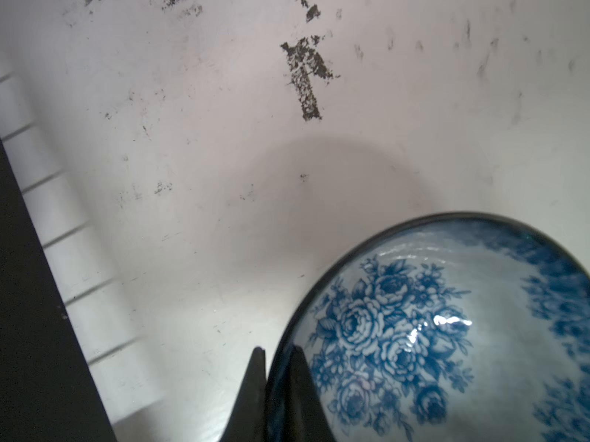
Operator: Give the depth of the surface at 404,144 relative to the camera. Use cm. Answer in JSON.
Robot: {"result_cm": 14.3}
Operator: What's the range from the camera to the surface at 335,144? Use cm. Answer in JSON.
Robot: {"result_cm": 14.4}
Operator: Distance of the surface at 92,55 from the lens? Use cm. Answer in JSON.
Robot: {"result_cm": 14.7}
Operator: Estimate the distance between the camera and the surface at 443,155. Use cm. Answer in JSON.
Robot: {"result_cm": 14.3}
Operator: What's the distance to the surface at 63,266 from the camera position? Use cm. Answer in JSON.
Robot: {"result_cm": 14.3}
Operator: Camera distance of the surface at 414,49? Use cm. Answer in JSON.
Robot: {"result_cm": 14.5}
